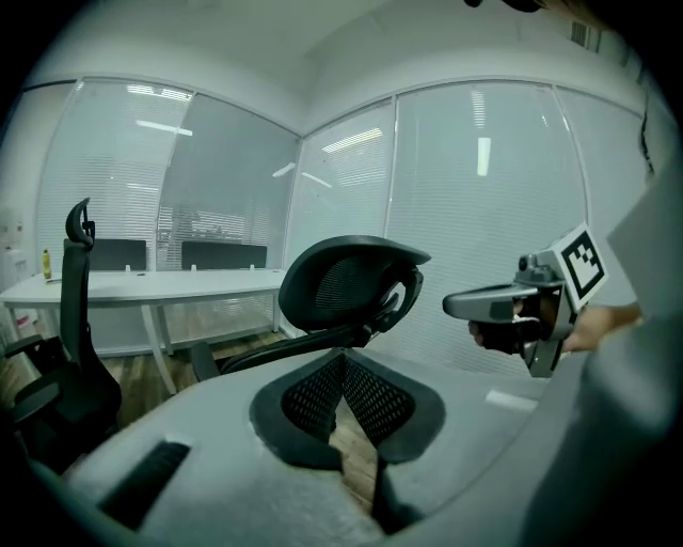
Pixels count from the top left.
Question: closest to cam between the surface at (435, 325) and the surface at (366, 128)?
A: the surface at (435, 325)
B: the surface at (366, 128)
Answer: A

Question: Give the range difference of the surface at (207, 312) relative to the surface at (437, 261).
A: 33.4cm
B: 49.5cm
Answer: B

Question: Please report the distance between the lens and the surface at (474, 228).
A: 225.1cm
B: 68.9cm
C: 406.7cm
D: 124.6cm
Answer: B

Question: Estimate, in the real 3D scene, the distance from the surface at (437, 261) to the surface at (366, 128).
A: 119.6cm
B: 231.5cm
Answer: A

Question: The surface at (462, 272) — depth?
A: 73.8cm
B: 38.8cm
C: 20.4cm
D: 140.2cm
Answer: A

